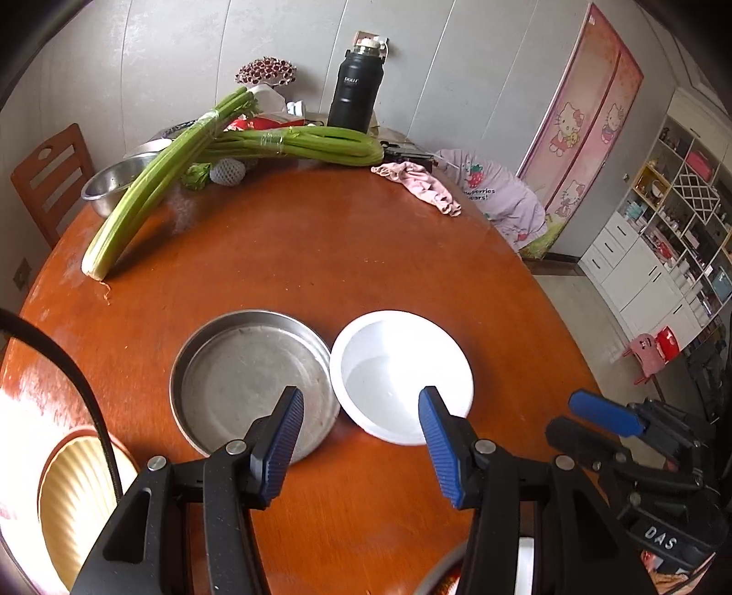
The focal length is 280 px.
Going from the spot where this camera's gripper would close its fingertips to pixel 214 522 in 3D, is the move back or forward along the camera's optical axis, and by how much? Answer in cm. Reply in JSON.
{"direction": "back", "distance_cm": 8.4}

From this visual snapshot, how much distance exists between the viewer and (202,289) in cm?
26.5

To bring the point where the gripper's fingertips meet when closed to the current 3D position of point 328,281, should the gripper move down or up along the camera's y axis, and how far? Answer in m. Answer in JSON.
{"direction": "up", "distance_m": 0.078}

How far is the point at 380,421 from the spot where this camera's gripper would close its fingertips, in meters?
0.10

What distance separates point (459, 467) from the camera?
70 mm

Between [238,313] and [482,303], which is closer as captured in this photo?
[238,313]

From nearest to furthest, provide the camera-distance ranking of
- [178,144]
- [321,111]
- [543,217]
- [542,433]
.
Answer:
[542,433]
[178,144]
[321,111]
[543,217]

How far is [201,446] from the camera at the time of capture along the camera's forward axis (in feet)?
0.53

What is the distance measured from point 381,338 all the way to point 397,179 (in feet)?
1.33

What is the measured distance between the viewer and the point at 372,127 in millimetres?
716

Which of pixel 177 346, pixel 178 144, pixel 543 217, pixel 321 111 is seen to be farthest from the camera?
pixel 543 217

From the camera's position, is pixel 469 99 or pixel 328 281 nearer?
pixel 328 281

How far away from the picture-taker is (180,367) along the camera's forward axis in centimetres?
19.1

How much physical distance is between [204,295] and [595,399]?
0.35m

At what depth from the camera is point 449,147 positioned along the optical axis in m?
1.10

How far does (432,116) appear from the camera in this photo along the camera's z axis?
3.098ft

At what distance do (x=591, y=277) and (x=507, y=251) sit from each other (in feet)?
9.22

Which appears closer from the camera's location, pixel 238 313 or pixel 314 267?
pixel 238 313

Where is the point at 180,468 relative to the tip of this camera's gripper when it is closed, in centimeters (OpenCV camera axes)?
(-5.8, 1.2, -6.4)

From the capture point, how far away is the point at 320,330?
268 mm

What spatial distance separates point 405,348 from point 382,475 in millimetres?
110

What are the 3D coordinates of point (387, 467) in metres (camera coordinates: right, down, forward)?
(0.019, 0.116, 0.201)

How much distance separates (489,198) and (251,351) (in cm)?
122.0

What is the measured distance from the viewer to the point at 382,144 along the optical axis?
2.056ft

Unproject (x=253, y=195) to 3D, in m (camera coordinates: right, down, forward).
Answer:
(-0.174, -0.198, 0.391)

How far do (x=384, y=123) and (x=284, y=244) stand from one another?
95.2 cm

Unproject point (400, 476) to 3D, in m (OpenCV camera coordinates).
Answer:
(0.030, 0.124, 0.198)
